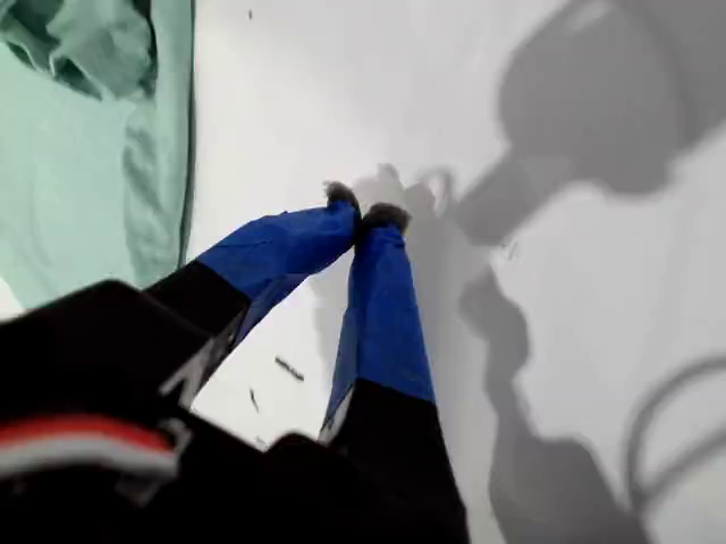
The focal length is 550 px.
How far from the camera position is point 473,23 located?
0.181 metres

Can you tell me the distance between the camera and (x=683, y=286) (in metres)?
0.155

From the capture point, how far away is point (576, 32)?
0.164 m

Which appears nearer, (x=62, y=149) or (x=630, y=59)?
(x=630, y=59)

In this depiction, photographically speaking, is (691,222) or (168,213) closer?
(691,222)

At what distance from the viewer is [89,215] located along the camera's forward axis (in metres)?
0.305

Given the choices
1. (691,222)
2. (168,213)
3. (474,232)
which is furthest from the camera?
(168,213)

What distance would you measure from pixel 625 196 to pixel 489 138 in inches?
1.78

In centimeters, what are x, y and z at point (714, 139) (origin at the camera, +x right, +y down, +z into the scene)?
(9.3, -3.5, 14.7)

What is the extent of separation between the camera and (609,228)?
16.4cm

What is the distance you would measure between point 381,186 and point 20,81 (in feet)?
0.833

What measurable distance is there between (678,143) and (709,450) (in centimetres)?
8.5

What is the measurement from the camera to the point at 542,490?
0.183 metres

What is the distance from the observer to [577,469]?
176 millimetres

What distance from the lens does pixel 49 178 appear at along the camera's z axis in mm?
323

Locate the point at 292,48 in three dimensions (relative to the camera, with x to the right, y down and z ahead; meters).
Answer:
(-0.027, -0.089, 0.222)

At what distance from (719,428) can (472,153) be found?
10.7 cm

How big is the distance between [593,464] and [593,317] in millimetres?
46

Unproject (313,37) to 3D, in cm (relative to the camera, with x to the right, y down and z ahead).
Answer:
(-1.8, -9.1, 21.6)

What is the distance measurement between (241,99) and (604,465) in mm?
195

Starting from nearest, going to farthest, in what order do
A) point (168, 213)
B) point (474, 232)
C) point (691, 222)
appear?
point (691, 222) → point (474, 232) → point (168, 213)

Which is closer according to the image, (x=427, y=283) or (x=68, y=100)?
(x=427, y=283)

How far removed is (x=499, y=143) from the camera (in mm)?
180
